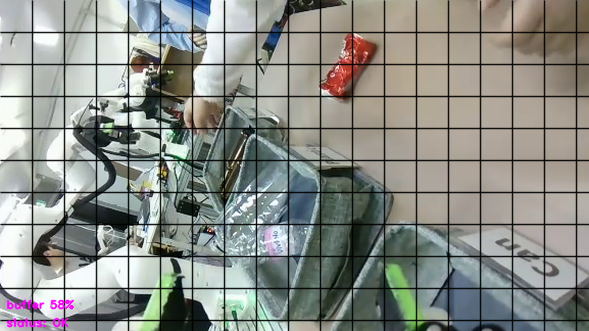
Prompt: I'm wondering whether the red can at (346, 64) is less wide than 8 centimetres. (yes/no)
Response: Yes.

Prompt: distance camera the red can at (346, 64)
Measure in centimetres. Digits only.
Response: 61.1

